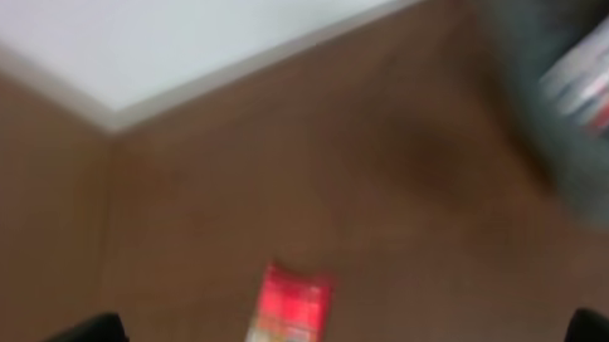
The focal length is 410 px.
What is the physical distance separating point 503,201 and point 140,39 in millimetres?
573

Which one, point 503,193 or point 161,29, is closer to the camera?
point 503,193

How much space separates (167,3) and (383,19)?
1.022 feet

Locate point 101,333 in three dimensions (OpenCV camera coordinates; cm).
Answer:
(-4.3, 3.4, 8.5)

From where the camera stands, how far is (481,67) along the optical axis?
20.39 inches

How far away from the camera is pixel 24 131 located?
657 millimetres

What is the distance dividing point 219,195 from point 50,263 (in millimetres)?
277

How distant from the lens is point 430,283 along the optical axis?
0.45 m

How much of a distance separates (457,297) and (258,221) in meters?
0.28

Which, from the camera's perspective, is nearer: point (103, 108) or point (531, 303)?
point (531, 303)

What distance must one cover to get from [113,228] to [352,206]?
1.402 ft

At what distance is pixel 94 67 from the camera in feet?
2.30

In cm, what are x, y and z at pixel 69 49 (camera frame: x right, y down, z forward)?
(-36.9, -19.1, 66.3)

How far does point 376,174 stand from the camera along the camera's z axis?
52.6 cm

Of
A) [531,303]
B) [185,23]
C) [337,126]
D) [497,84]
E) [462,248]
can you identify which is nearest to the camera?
[531,303]

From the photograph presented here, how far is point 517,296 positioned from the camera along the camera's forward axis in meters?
0.41

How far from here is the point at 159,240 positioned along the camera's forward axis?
0.64 meters

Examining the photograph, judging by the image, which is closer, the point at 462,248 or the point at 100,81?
the point at 462,248

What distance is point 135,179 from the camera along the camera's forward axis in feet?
2.37

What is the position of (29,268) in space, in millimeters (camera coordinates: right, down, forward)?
(-401, 143, 598)

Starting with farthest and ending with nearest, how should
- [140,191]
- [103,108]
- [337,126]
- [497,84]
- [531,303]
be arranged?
1. [103,108]
2. [140,191]
3. [337,126]
4. [497,84]
5. [531,303]

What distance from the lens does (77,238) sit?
26.49 inches

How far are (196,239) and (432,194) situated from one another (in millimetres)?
347
